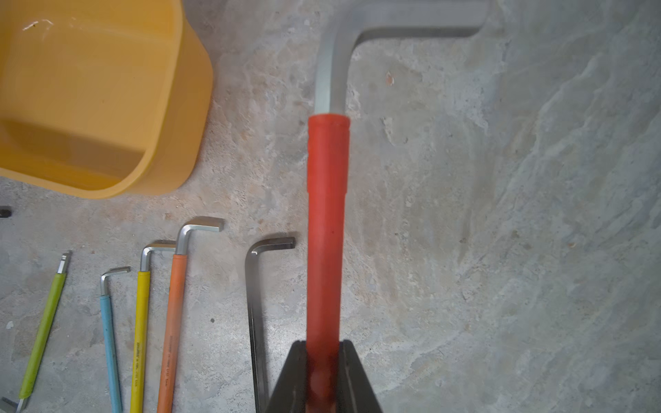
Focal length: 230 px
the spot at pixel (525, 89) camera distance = 20.0 centimeters
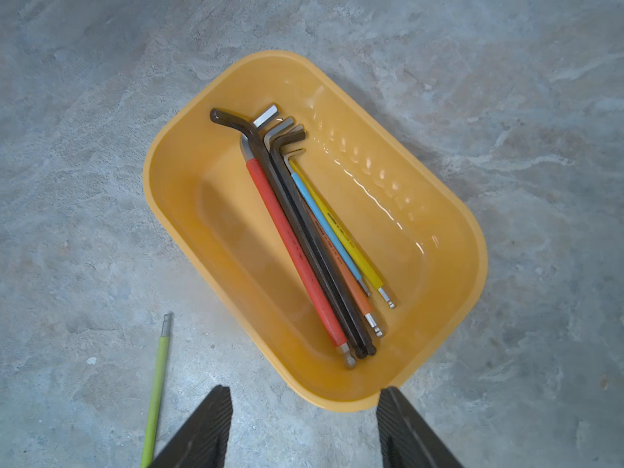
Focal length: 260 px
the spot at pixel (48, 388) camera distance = 23.9 centimeters
